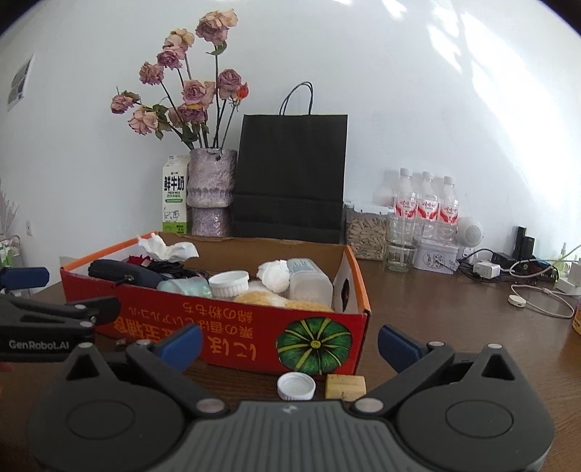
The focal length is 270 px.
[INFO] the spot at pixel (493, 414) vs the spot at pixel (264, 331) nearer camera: The spot at pixel (493, 414).
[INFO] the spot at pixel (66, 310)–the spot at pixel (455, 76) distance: 90cm.
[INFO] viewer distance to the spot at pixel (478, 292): 43cm.
